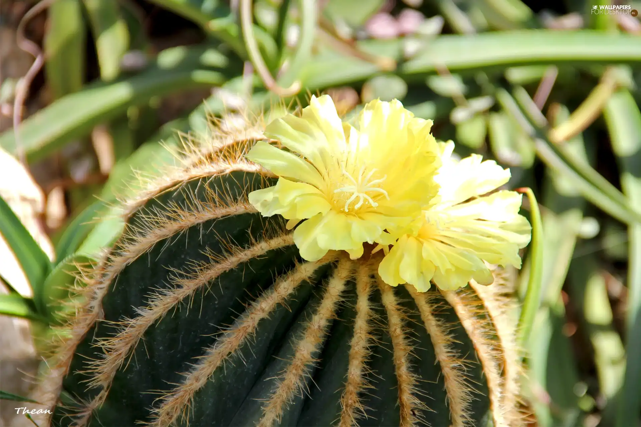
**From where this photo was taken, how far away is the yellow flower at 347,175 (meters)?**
0.225 m.

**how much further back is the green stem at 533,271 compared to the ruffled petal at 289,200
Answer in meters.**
0.067 m.

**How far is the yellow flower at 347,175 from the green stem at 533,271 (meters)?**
0.092 m.

